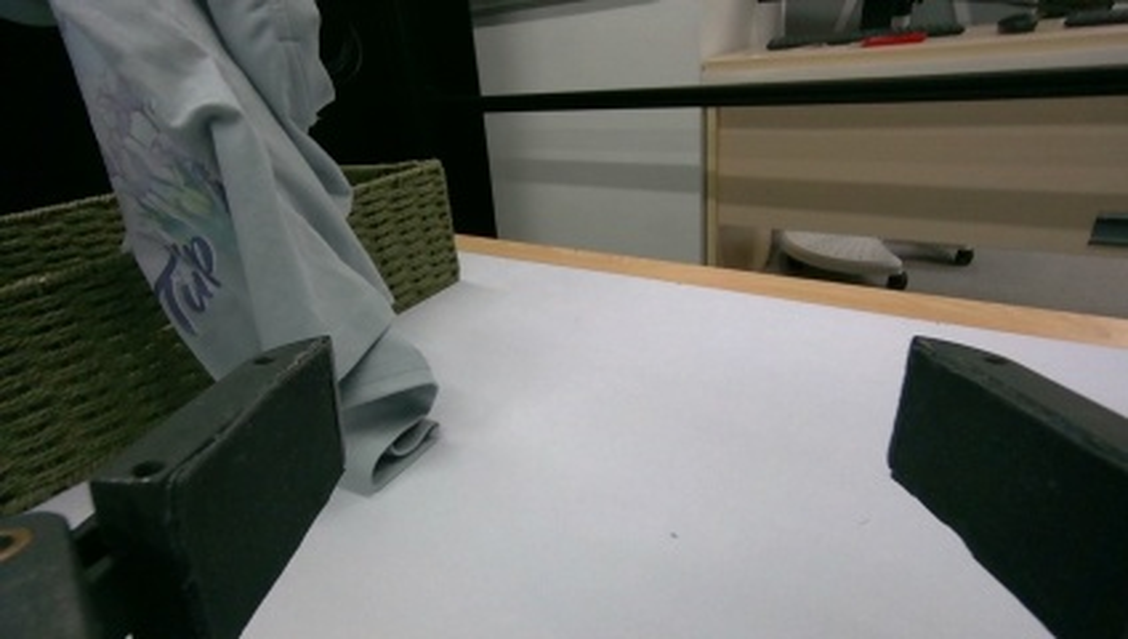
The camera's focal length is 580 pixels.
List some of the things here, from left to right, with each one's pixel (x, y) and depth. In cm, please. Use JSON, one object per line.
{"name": "green woven basket", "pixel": [89, 358], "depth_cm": 33.7}
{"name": "light blue cloth", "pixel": [203, 113], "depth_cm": 26.8}
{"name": "wooden desk", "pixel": [626, 445], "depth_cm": 32.5}
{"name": "gray office chair", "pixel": [842, 254], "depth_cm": 189.2}
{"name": "wooden desk", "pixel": [1028, 174], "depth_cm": 120.1}

